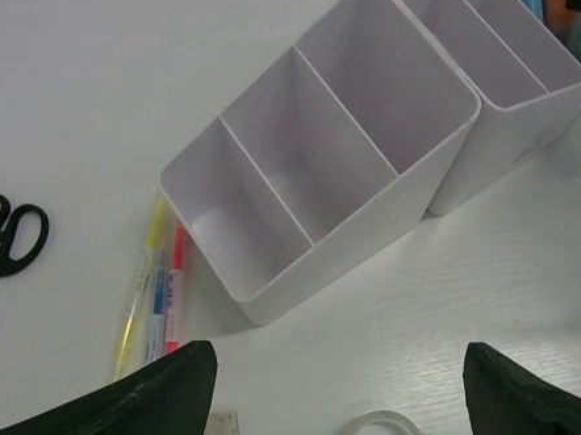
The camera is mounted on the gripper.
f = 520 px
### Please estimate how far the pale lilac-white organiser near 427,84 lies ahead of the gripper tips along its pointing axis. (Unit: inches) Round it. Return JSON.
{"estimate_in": 6}

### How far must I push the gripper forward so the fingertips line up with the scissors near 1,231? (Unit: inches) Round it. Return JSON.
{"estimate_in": 6}

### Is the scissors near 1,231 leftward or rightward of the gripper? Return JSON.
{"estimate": "left"}

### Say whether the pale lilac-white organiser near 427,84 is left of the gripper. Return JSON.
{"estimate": false}

